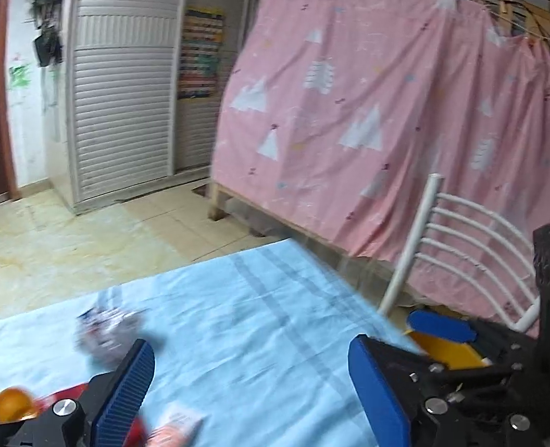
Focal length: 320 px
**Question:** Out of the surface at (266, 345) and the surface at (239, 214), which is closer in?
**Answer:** the surface at (266, 345)

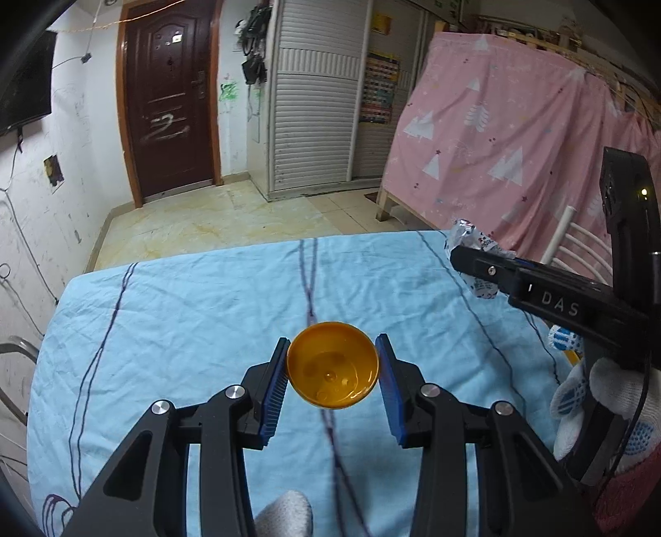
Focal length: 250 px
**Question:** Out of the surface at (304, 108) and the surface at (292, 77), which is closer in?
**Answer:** the surface at (292, 77)

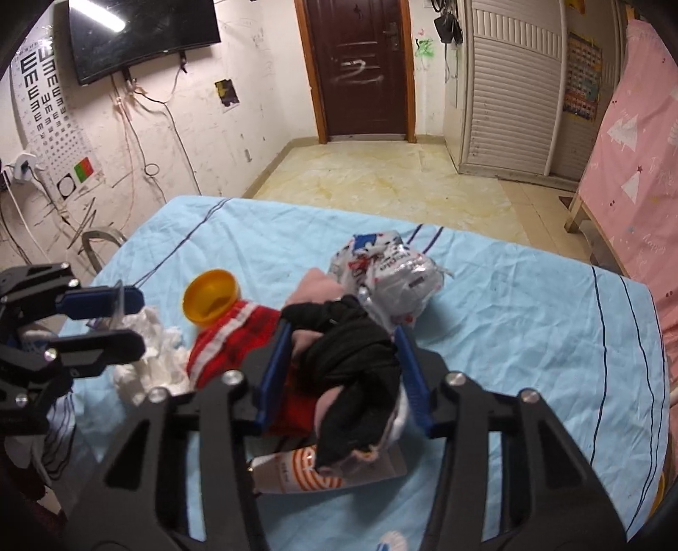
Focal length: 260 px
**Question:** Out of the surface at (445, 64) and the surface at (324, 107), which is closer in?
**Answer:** the surface at (445, 64)

